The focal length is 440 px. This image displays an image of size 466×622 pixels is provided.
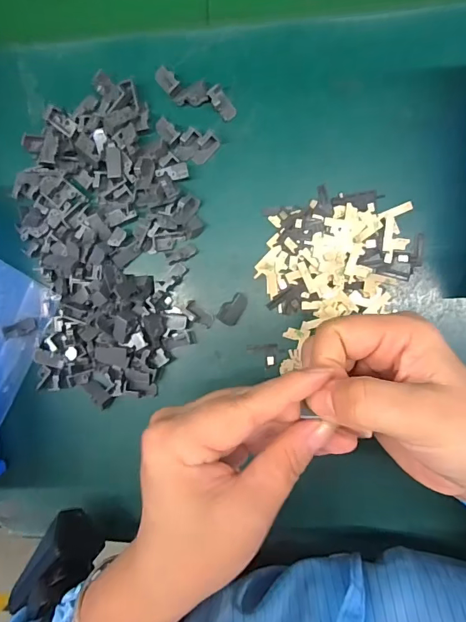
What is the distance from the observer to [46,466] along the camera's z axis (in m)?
0.326

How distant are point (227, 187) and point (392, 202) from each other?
4.32 inches

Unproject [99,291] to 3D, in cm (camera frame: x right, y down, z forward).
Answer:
(-9.0, -1.3, 29.5)

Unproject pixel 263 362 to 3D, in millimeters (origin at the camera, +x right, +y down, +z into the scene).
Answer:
(21, 35, 303)

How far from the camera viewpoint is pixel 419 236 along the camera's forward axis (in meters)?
0.287

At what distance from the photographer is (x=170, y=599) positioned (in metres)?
0.187

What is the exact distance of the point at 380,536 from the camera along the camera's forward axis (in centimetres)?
29.9

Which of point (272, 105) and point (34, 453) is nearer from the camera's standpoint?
point (272, 105)

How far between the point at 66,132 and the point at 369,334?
0.822 ft

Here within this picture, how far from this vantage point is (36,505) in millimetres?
323

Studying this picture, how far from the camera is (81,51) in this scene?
0.319m

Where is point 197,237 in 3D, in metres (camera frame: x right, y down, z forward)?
(-0.025, -0.051, 0.308)

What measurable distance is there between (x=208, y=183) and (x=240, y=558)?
8.91 inches

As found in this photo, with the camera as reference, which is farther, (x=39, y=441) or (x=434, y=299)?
(x=39, y=441)

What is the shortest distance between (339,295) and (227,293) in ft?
0.248

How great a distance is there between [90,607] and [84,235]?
0.221 meters

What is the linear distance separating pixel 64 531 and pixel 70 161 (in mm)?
246

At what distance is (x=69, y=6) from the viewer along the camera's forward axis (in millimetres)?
329

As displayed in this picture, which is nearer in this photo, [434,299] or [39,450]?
[434,299]

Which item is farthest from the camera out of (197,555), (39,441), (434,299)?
(39,441)

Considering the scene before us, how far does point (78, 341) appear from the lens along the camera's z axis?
1.009ft

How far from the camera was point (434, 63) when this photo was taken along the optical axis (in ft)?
0.931

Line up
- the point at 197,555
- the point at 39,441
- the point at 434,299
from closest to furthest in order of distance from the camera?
the point at 197,555
the point at 434,299
the point at 39,441
